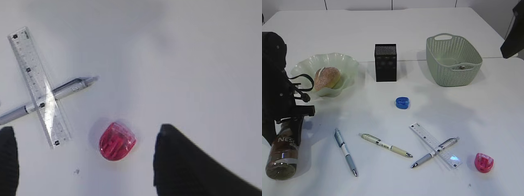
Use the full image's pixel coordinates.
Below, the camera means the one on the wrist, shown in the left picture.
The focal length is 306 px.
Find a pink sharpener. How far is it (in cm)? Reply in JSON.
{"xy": [117, 141], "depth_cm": 36.4}
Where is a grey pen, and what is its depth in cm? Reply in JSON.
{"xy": [19, 113], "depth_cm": 39.1}
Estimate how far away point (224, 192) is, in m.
0.074
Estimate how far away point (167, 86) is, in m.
0.370
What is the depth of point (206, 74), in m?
0.363
